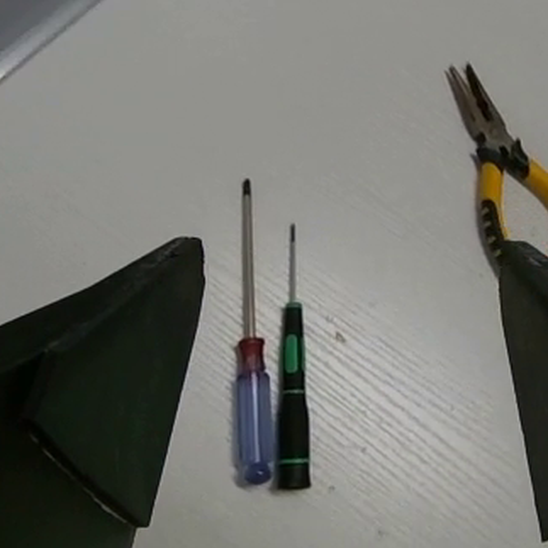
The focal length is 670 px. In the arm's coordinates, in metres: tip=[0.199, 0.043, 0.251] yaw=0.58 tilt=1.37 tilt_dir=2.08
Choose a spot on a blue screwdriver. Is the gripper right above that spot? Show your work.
Blue screwdriver: pixel (255, 389)
Spot straight below the gripper: (218, 405)
Offset right in the picture ≈ 0.016 m
Offset up in the picture ≈ 0.006 m
Picture right, in the arm's axes = (cos(yaw), sin(yaw)) = (cos(0.58), sin(0.58)) = (0.836, 0.548)
Picture up, in the arm's axes = (-sin(yaw), cos(yaw)) = (-0.548, 0.836)
Move = offset right × picture right + offset up × picture up = 0.016 × (0.836, 0.548) + 0.006 × (-0.548, 0.836) = (0.010, 0.014) m
Goal = tip + move = (0.199, 0.043) + (0.010, 0.014) = (0.209, 0.057) m
Distance to move = √(0.010² + 0.014²) = 0.017 m
Lined up (within 0.02 m)? 0.017 < 0.02, so yes
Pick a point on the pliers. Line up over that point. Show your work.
Pliers: pixel (499, 155)
Spot straight below the gripper: (218, 405)
Offset right in the picture ≈ 0.168 m
Offset up in the picture ≈ 0.171 m
Picture right, in the arm's axes = (cos(yaw), sin(yaw)) = (cos(0.58), sin(0.58)) = (0.836, 0.548)
Picture up, in the arm's axes = (-sin(yaw), cos(yaw)) = (-0.548, 0.836)
Move = offset right × picture right + offset up × picture up = 0.168 × (0.836, 0.548) + 0.171 × (-0.548, 0.836) = (0.047, 0.235) m
Goal = tip + move = (0.199, 0.043) + (0.047, 0.235) = (0.246, 0.278) m
Distance to move = √(0.047² + 0.235²) = 0.240 m
Lined up before moving (within 0.02 m)? 0.240 ≥ 0.02, so no
